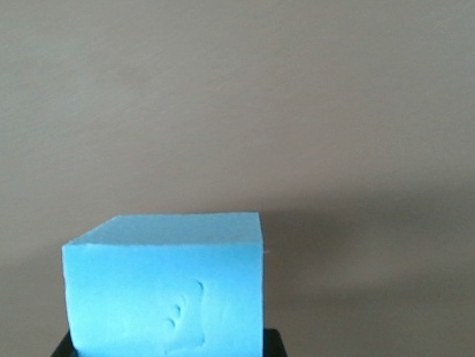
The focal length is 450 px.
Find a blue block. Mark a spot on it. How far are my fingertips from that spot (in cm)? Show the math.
Where the fingertips would meet: pixel (177, 349), depth ≈ 16.4 cm
Blue block: pixel (163, 289), depth ≈ 13.2 cm
Ahead = object depth - fingertip depth = 13.2 - 16.4 = -3.2 cm
Right of the fingertips ≈ -0.2 cm
Down from the fingertips ≈ -2.9 cm
Straight-line distance = √(ahead² + right² + down²) = √((-3.2)² + (-0.2)² + (-2.9)²) = 4.3 cm
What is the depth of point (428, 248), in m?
0.232
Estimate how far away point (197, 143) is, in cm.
23.0
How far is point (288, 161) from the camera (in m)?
0.230
